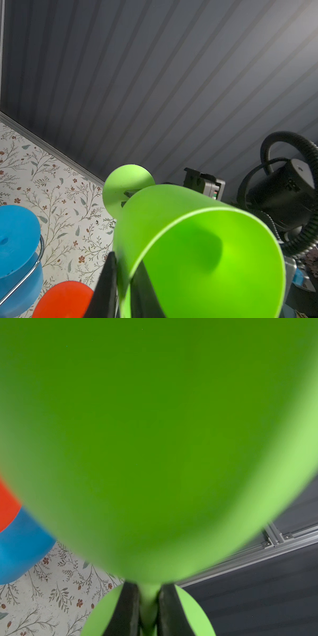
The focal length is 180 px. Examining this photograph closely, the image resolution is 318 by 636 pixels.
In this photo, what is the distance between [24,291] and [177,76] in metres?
0.541

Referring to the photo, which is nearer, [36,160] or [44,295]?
[44,295]

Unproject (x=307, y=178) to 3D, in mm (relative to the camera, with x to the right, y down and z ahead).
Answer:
(152, 19, 224)

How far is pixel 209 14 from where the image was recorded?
17.34 inches

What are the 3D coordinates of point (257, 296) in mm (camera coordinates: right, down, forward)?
(53, 72, 113)

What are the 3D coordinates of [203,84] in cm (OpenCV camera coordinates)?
(11.3, -19.1, 52.1)

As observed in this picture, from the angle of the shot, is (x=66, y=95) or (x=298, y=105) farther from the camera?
(x=66, y=95)

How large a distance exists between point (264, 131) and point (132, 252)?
0.594m

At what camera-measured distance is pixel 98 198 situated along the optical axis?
0.642 m

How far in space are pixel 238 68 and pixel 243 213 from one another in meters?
0.490

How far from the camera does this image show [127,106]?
57.2 centimetres

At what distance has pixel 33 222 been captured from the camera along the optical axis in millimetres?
187

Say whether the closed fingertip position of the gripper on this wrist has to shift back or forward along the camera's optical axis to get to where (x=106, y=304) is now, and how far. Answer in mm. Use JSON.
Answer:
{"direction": "back", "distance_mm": 33}

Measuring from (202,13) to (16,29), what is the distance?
53.8 centimetres

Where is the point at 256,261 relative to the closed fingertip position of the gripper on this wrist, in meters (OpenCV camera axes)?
(0.074, 0.004, 0.024)

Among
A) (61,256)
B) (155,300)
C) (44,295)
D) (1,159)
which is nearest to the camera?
(155,300)

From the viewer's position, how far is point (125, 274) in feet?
0.244

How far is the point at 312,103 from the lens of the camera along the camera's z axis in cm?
53.0

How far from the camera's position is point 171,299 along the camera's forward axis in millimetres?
123

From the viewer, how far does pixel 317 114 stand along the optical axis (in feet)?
1.781

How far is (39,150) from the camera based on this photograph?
59.8 cm

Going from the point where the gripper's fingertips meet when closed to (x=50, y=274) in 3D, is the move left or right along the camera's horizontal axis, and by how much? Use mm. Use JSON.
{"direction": "left", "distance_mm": 259}

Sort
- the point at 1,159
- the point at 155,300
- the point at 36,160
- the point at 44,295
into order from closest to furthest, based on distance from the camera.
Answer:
the point at 155,300 → the point at 44,295 → the point at 1,159 → the point at 36,160

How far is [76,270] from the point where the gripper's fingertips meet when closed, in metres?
0.486

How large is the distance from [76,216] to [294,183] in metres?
0.546

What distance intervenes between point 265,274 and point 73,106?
64.3cm

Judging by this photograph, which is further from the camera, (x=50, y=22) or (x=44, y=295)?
(x=50, y=22)
